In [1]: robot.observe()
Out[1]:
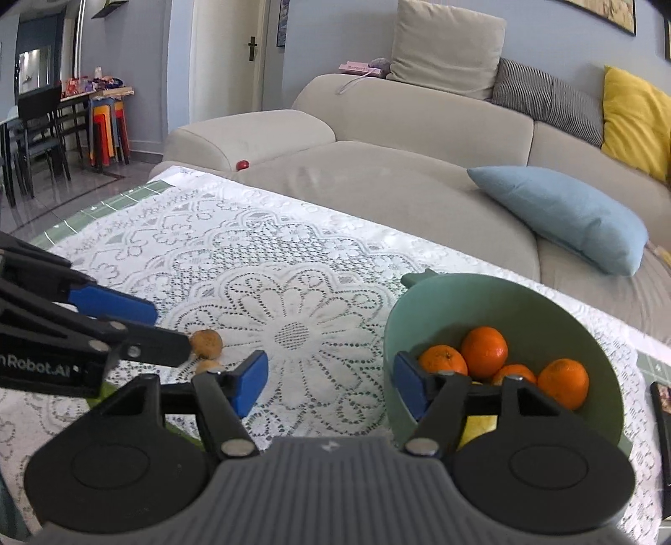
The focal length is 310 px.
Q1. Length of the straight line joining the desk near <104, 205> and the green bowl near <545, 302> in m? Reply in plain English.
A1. Straight-line distance, the desk near <104, 205> to the green bowl near <545, 302>: 0.721 metres.

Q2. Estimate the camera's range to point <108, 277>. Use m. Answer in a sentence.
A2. The camera sees point <108, 277> at a depth of 0.330 metres.

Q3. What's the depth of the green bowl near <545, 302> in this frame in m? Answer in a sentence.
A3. The green bowl near <545, 302> lies at roughly 0.234 metres from the camera.

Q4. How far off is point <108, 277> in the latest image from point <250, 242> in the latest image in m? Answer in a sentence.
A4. A straight line from point <250, 242> in the latest image to point <108, 277> in the latest image would be 0.202 metres long.

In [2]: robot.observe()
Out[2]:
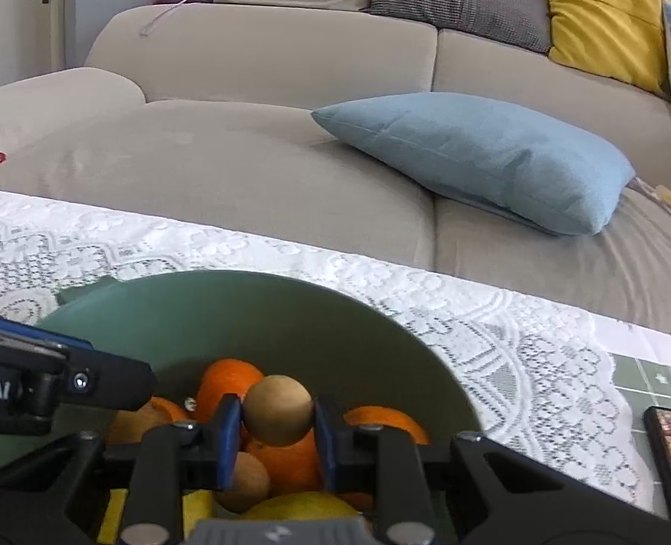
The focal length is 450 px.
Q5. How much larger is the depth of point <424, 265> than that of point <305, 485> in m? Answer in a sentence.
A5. How much farther point <424, 265> is than point <305, 485> from the camera: 0.327 metres.

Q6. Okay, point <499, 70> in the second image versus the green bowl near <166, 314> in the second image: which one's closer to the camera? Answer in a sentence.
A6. In the comparison between point <499, 70> in the second image and the green bowl near <166, 314> in the second image, the closer to the camera is the green bowl near <166, 314> in the second image.

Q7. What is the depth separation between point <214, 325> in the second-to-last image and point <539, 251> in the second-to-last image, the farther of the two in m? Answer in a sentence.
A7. Depth-wise, point <539, 251> in the second-to-last image exceeds point <214, 325> in the second-to-last image by 0.264 metres.

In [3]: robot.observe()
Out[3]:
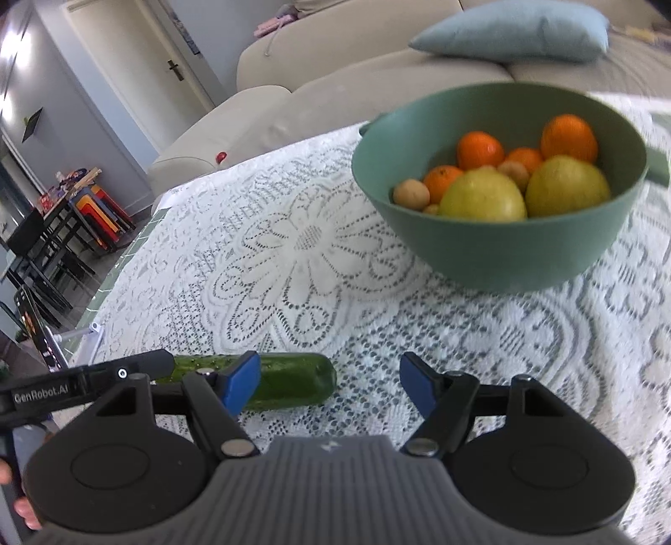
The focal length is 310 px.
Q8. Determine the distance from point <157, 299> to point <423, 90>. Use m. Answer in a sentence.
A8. As the crow flies, point <157, 299> to point <423, 90> is 0.553 metres.

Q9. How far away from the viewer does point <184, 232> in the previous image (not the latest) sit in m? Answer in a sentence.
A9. The estimated depth of point <184, 232> in the previous image (not the latest) from the camera is 0.430 metres.

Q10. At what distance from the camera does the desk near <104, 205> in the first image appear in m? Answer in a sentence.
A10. The distance between the lens and the desk near <104, 205> in the first image is 0.499 metres.

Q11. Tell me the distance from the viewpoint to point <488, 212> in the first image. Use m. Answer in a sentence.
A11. In camera coordinates, point <488, 212> in the first image has a depth of 0.603 metres.

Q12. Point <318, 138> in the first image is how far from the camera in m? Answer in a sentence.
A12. From the lens, point <318, 138> in the first image is about 1.074 metres away.

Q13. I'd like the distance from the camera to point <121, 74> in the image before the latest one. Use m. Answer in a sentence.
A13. Looking through the camera, point <121, 74> in the image before the latest one is about 1.095 metres away.

